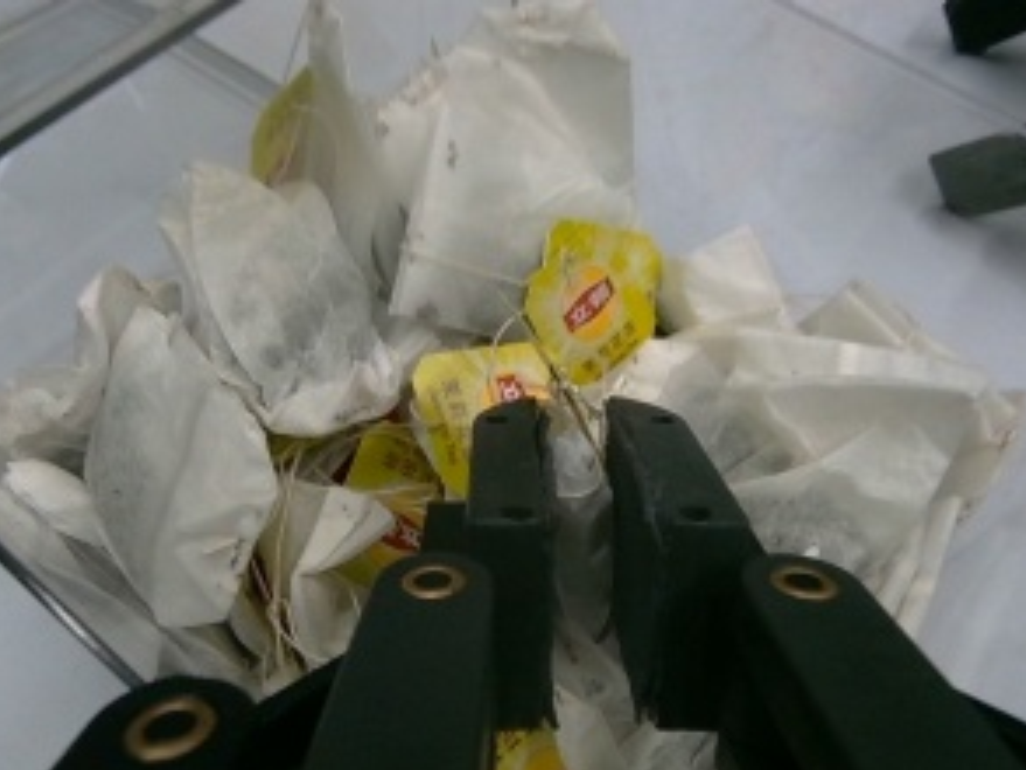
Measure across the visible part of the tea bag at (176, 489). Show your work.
Real size ≈ 4.1 cm
Edge pixels: (145, 600), (212, 368)
Size in the image = √((212 - 145)² + (600 - 368)²) = 241 px
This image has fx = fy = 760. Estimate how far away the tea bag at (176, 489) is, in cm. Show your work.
Distance = focal length · real size / size in the image = 760 · 4.1 / 241 = 12.9 cm
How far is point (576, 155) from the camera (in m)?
0.16
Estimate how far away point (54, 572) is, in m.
0.14
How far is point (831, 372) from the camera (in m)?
0.13
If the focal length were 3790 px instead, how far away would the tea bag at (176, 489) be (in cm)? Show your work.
Distance = focal length · real size / size in the image = 3790 · 4.1 / 241 = 64.5 cm
